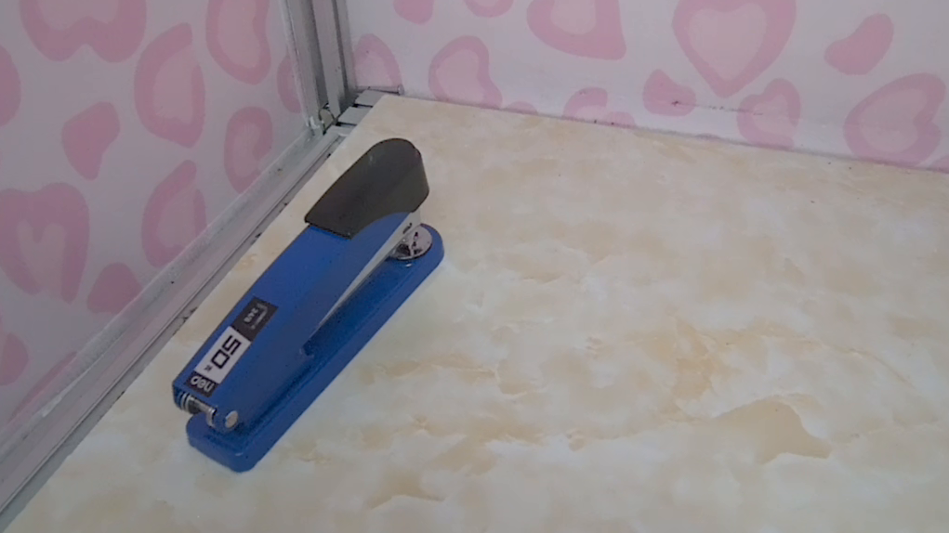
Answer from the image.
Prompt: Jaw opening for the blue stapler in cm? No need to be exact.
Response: 5 cm

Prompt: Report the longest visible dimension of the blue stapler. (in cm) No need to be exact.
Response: 15 cm

